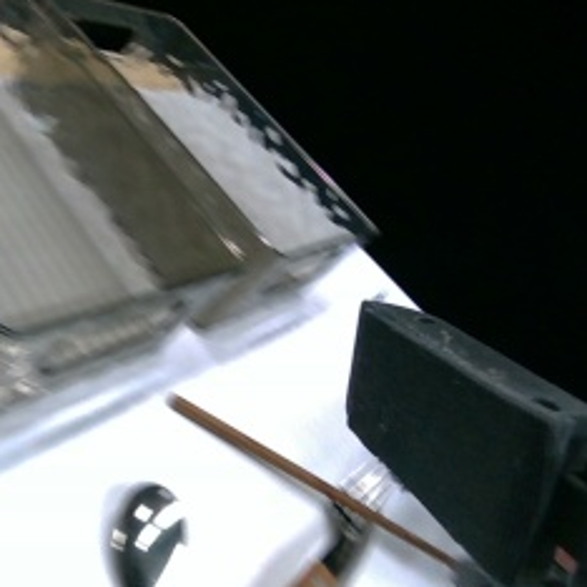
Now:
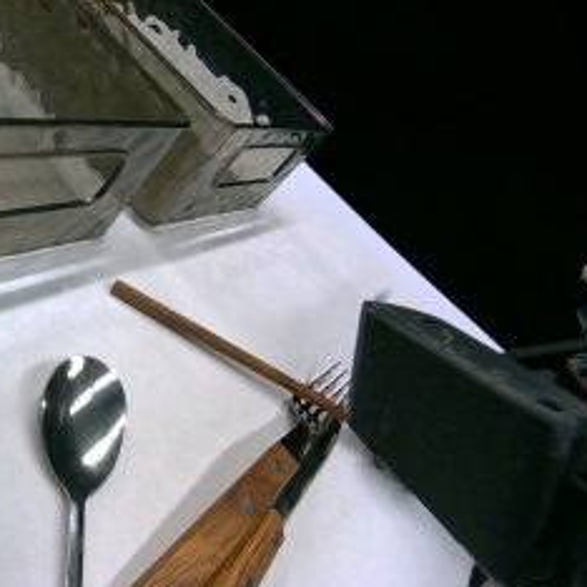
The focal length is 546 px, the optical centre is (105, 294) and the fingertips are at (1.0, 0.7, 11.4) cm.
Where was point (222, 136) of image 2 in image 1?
[271, 264]
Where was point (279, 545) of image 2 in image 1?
out of view
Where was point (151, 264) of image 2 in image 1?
[204, 370]
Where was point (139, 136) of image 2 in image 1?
[195, 287]
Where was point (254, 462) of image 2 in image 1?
[296, 577]
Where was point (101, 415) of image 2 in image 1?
[163, 550]
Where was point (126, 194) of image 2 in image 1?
[185, 316]
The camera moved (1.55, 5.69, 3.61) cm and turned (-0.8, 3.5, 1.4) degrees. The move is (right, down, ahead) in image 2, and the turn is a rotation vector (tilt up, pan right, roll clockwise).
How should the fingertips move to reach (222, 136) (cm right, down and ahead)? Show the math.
Same point in image 1: (271, 264)
Lens distortion: small
Without the rotation = (271, 264) rotated by (0.8, -3.5, -1.4) degrees = (234, 253)
Shift in y = 253 − 136 = 117 px
Pixels from centre = 253 − 294 = -41 px
Depth = (focal length × move down − pixels from centre × move ahead) / shift = (546 × 5.69 − (-41) × 3.61) / 117 = (3106.74 − (-148.01)) / 117 = 3254.75 / 117 = 27.8 cm
Right of the camera = (x − centre x) × depth / focal length = (222 − 105) × 27.8 / 546 = 6.0 cm
Down from the camera = (y − centre y) × depth / focal length = (136 − 294) × 27.8 / 546 = -8.0 cm
From the fingertips = (right, down, depth) − fingertips = (6.0, -8.0, 27.8) − (1.0, 0.7, 11.4) = (5.0, -8.7, 16.4) cm
Between the fingers? no
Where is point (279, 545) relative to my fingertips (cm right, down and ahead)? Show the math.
Same point in image 1: out of view, so can't triangulate
Depth ≈ 20.5 cm
Right of the camera = (x − centre x) × depth / focal length = (279 − 105) × 20.5 / 546 = 6.5 cm
Down from the camera = (y − centre y) × depth / focal length = (545 − 294) × 20.5 / 546 = 9.4 cm
From the fingertips = (right, down, depth) − fingertips = (6.5, 9.4, 20.5) − (1.0, 0.7, 11.4) = (5.5, 8.7, 9.1) cm
Between the fingers? no
